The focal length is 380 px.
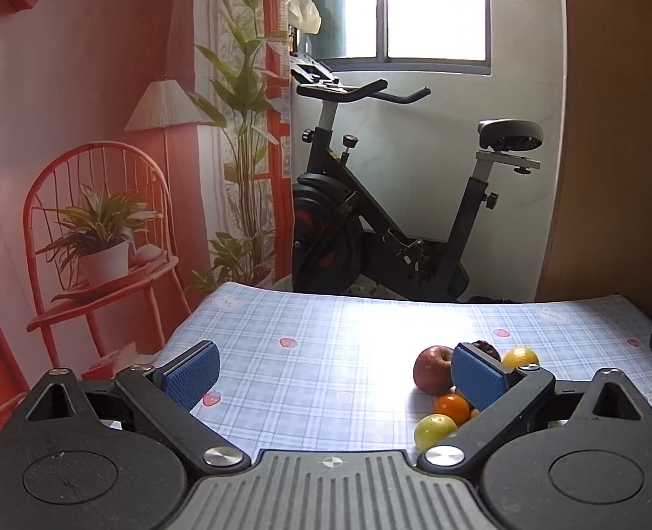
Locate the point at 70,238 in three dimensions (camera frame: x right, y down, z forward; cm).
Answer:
(-57.7, -5.6, 70.5)

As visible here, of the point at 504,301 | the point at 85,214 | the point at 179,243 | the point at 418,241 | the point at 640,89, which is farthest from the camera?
the point at 504,301

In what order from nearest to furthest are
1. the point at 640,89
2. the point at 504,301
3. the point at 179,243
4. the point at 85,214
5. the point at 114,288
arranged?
the point at 640,89, the point at 85,214, the point at 114,288, the point at 179,243, the point at 504,301

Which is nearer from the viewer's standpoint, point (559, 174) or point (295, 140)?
point (559, 174)

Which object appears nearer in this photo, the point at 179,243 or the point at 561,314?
the point at 561,314

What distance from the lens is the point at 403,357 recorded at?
534 millimetres

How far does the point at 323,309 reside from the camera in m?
0.672

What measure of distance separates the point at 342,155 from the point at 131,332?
0.911 metres

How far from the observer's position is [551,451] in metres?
0.055

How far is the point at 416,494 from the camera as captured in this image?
0.051 m

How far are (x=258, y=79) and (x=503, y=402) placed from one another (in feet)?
3.909

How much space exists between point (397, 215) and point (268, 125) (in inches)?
27.23

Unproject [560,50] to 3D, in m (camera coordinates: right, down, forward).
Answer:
(0.854, -0.783, 1.016)

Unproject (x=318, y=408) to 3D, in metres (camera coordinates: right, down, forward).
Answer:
(-0.010, 0.179, 0.447)

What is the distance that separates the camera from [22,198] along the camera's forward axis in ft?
1.916

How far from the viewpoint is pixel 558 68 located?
104.5 centimetres

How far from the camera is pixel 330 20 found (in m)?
1.555

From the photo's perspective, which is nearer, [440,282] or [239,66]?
[239,66]

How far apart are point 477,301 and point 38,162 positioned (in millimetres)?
1514

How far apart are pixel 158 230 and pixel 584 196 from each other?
40.23 inches

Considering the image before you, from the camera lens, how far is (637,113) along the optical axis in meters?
0.517

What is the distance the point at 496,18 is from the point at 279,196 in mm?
1072

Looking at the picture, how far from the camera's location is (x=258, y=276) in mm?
1285
